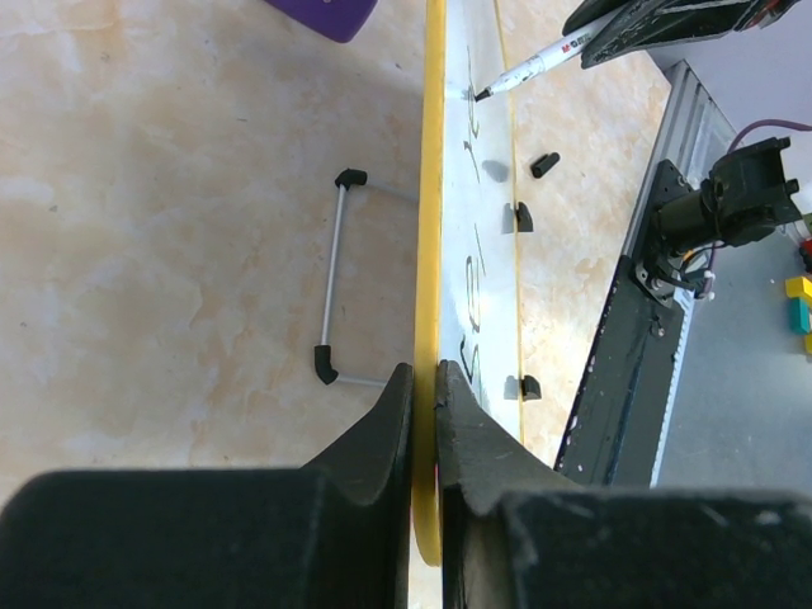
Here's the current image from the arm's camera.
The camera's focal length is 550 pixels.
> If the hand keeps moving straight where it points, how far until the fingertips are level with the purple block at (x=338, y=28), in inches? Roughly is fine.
14 inches
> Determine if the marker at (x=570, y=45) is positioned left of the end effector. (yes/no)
no
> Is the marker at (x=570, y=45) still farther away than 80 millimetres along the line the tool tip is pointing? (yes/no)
yes
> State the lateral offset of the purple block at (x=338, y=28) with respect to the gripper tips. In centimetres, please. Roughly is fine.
7 centimetres to the left
